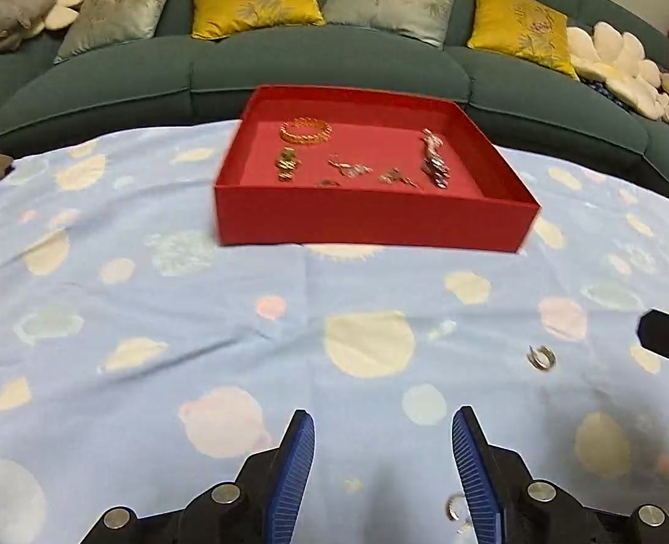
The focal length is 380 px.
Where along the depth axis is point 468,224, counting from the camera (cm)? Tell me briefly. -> Point 468,224 appears at a camera distance of 26.8cm.
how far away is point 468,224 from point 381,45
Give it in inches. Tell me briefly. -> Measured in 3D, the distance from point 381,45 to point 468,224 is 34.4in.
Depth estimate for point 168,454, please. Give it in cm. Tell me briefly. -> Seen from the camera, point 168,454 lies at a depth of 16.0cm.
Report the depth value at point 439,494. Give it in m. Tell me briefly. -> Point 439,494 sits 0.154m from the camera.
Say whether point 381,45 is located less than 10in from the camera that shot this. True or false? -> false
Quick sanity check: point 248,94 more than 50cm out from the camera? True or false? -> true
